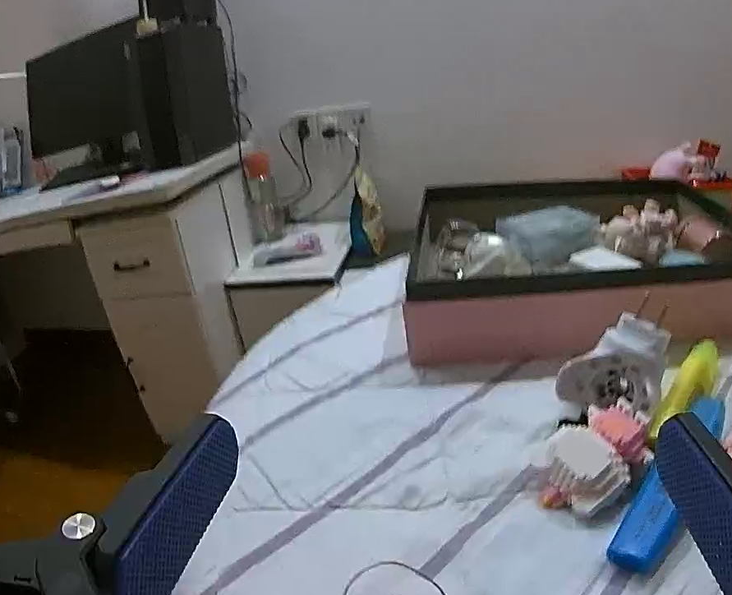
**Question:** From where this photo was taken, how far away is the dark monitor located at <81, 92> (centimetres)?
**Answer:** 131.9 centimetres.

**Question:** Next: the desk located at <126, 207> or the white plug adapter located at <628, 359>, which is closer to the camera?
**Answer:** The white plug adapter.

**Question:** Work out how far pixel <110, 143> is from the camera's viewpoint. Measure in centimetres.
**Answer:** 143.3 centimetres.

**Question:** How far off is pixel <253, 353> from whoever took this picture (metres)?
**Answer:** 0.371 metres.

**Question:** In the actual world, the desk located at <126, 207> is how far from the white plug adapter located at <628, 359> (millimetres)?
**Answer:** 1087 millimetres.

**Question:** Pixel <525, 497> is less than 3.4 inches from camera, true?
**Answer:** No.

